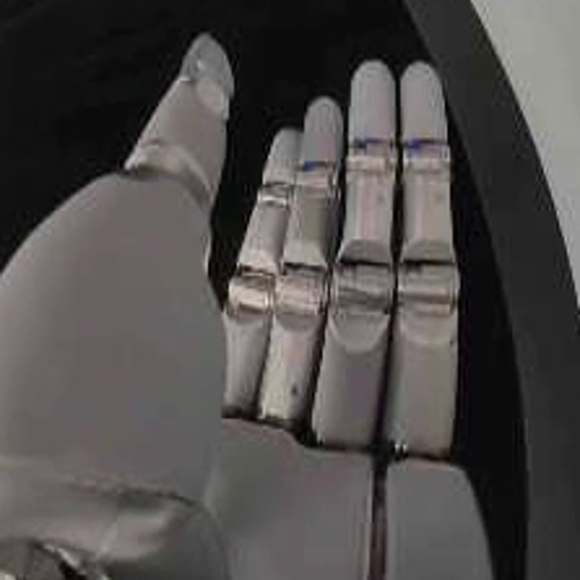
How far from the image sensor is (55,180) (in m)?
0.683

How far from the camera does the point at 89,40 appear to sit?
744 mm

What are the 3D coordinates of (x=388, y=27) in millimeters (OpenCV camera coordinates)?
(254, -459, 716)

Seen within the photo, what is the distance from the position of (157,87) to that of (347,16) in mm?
469

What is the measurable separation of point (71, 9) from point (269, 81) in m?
0.678

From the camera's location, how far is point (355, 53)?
27.52 inches

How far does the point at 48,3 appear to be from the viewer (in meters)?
0.778

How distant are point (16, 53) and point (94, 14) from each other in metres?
0.303

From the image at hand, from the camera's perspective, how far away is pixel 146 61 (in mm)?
725

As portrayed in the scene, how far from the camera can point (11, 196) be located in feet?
2.232

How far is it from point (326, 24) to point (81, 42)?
66.5cm

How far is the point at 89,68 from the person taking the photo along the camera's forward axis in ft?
2.393

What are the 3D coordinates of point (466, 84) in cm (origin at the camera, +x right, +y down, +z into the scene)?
(12.9, -10.4, 21.8)

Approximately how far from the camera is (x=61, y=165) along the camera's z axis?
0.690 m

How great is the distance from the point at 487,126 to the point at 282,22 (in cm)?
67.8

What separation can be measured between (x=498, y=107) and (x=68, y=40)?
1.044m

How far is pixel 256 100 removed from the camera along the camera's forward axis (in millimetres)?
699

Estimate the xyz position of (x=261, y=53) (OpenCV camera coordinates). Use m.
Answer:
(-0.048, -0.420, 0.717)
